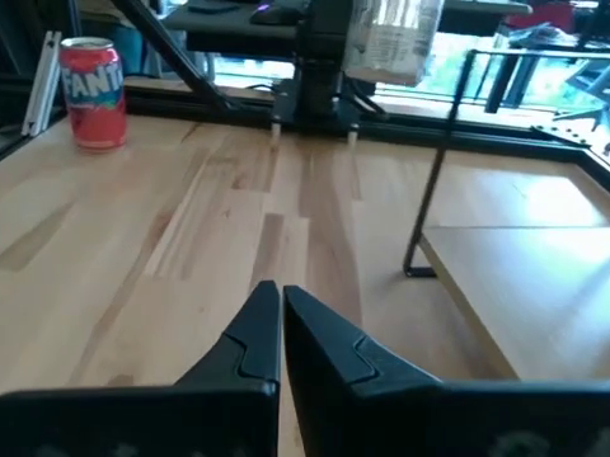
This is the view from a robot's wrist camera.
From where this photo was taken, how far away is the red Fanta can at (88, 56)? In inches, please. 17.3 inches.
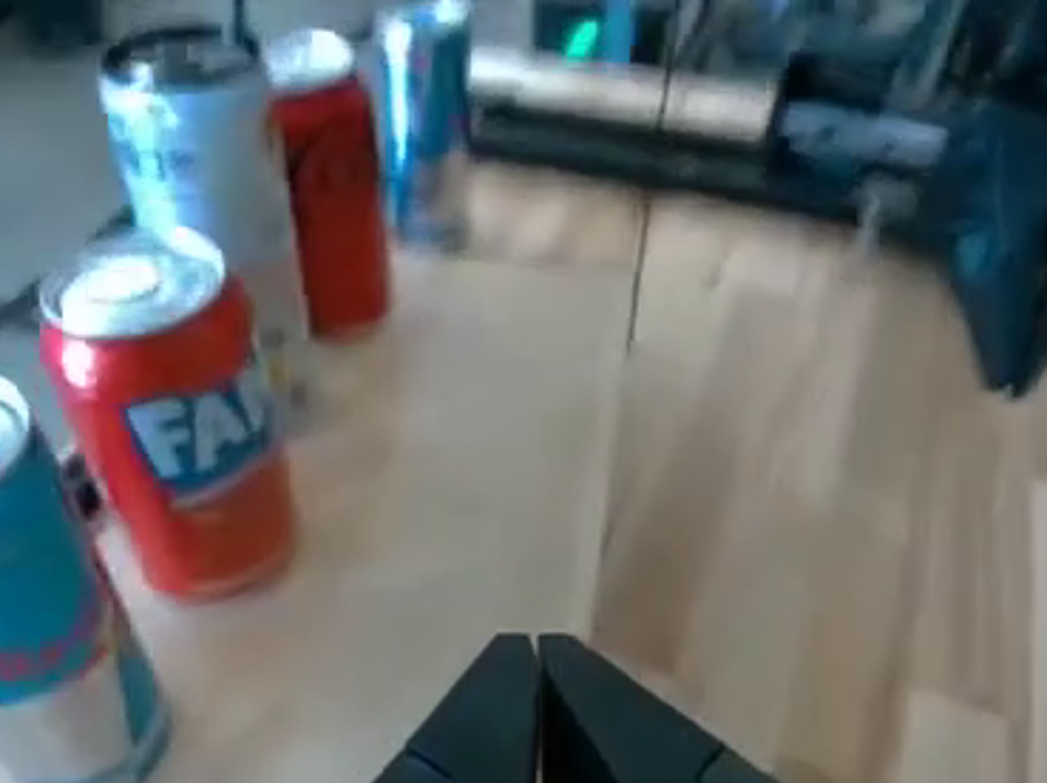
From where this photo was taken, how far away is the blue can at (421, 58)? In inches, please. 19.9 inches.
